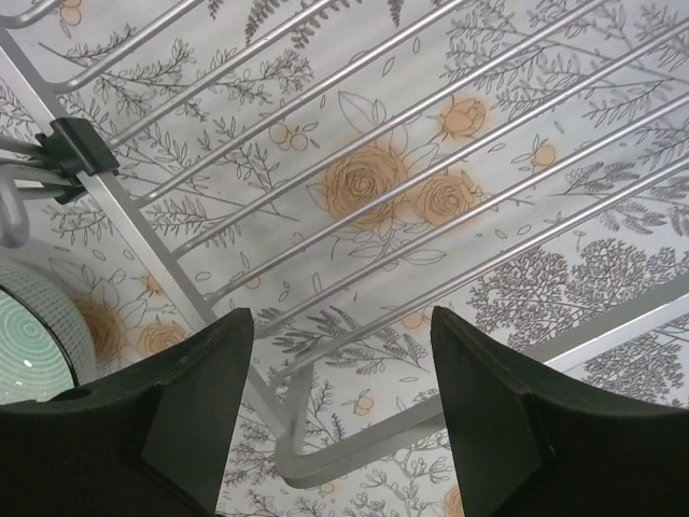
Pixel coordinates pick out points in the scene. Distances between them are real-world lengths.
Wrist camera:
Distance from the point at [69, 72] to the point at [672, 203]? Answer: Somewhere around 29.9 centimetres.
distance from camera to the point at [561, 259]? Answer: It's roughly 22.2 centimetres from the lens.
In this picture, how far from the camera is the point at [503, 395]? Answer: That's 8.2 centimetres.
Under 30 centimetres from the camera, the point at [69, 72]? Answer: yes
